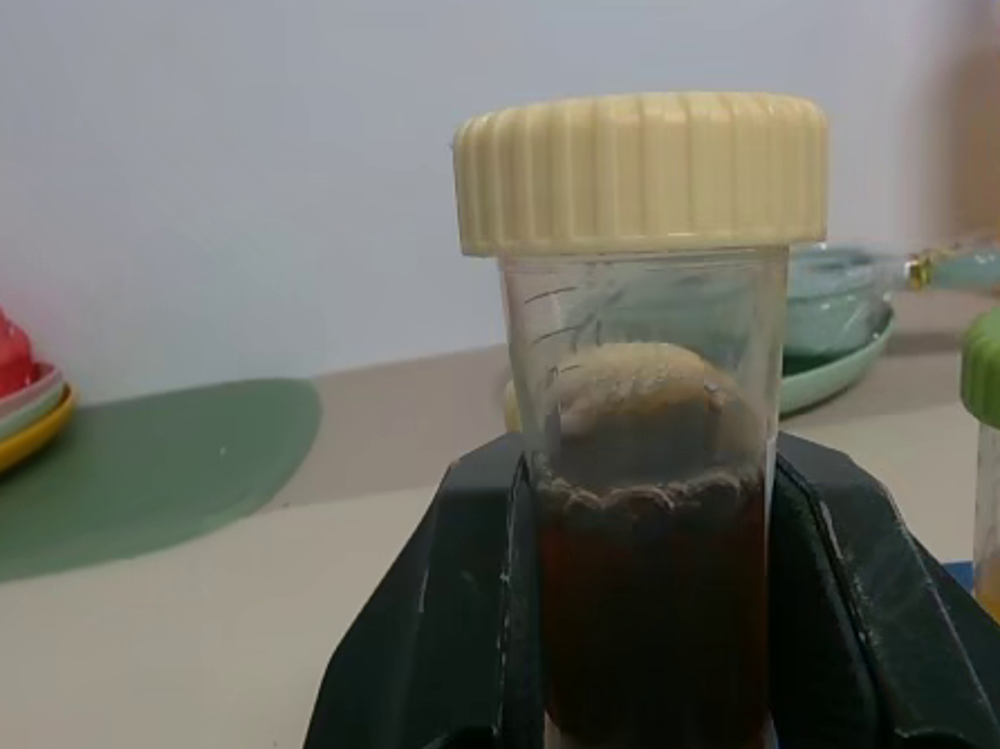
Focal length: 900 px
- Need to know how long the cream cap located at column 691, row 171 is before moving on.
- Approximately 3.1 cm.
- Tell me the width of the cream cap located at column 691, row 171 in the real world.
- Approximately 1.2 cm.
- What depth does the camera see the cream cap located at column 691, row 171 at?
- Approximately 6.6 cm.
